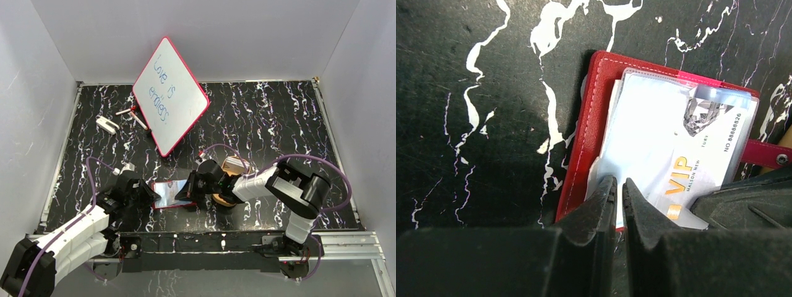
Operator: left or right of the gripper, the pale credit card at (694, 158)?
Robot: Right.
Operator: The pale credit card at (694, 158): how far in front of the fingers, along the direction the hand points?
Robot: 20 mm.
